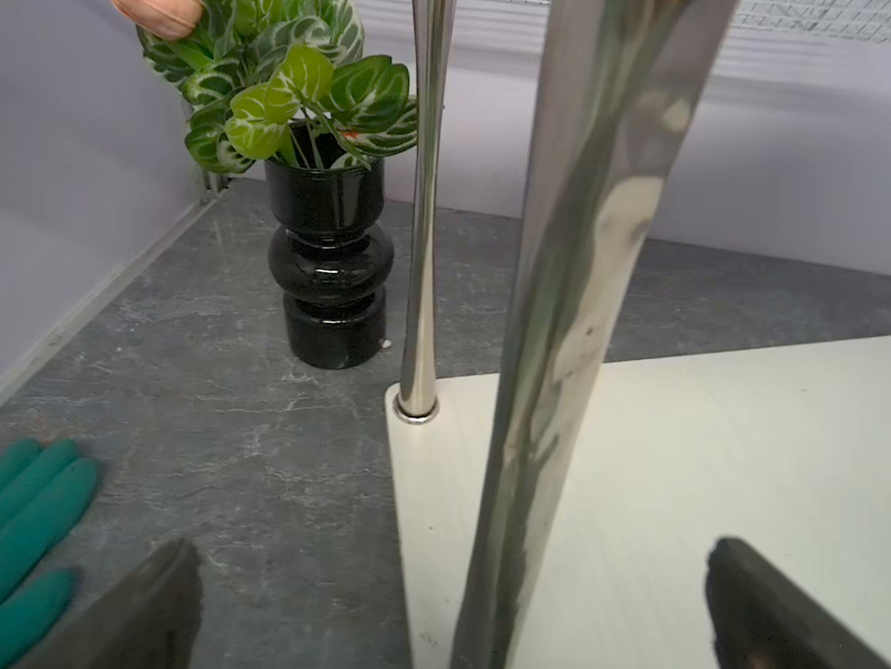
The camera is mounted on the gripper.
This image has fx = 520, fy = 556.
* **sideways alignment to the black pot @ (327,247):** Left: 0.085 m
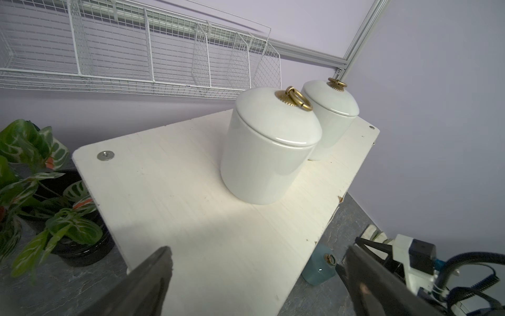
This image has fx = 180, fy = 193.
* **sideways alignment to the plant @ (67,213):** Left: 0.229 m
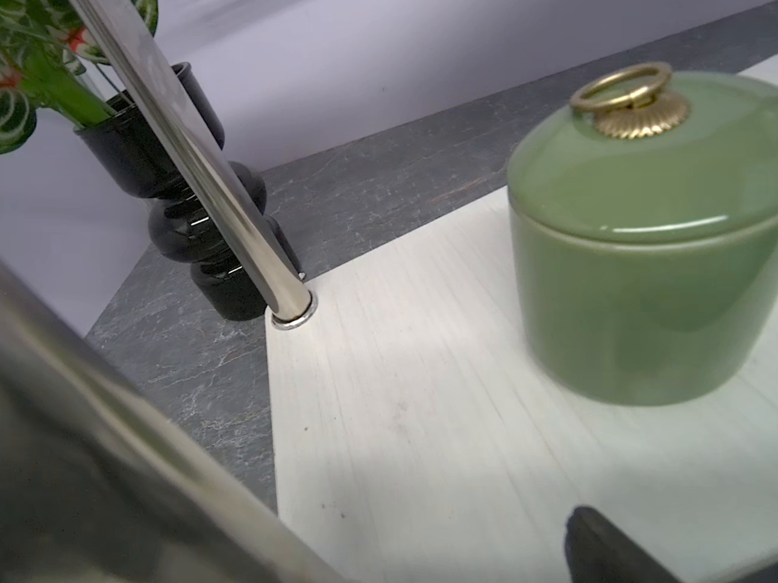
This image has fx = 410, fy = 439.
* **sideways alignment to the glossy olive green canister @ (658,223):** Right: 0.072 m
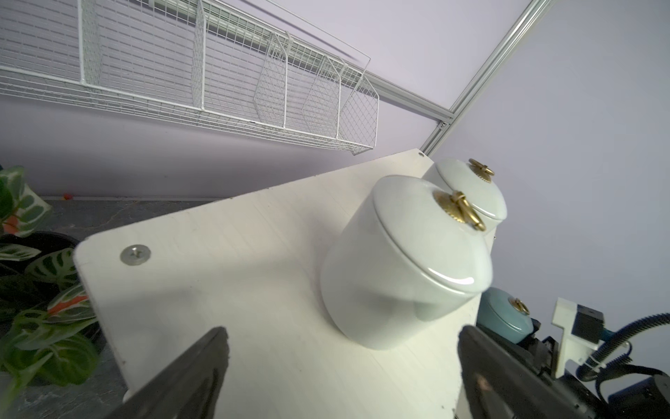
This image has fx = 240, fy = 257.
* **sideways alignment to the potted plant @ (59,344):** Left: 0.198 m
